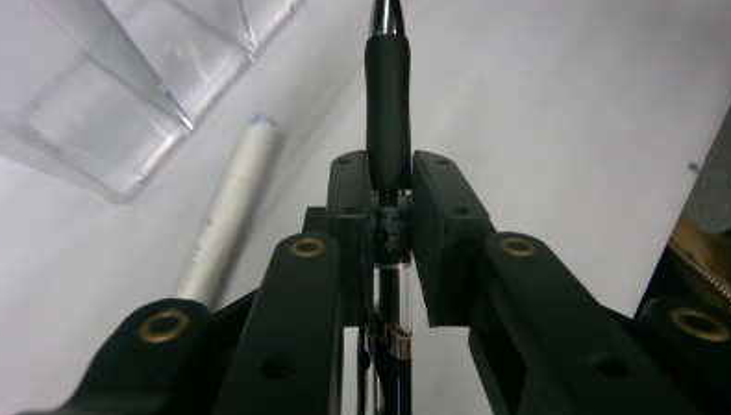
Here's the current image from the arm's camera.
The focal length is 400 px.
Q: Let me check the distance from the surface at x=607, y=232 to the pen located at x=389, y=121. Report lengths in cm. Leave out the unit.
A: 14.1
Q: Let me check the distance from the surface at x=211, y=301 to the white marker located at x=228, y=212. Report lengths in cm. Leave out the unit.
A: 3.6
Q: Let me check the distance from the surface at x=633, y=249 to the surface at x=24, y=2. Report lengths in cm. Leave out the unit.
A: 29.0
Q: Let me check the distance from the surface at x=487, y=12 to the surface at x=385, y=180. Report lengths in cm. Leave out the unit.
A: 14.9
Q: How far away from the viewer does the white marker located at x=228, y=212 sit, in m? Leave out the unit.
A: 0.155
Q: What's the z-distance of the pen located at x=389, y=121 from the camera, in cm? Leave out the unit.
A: 9.2
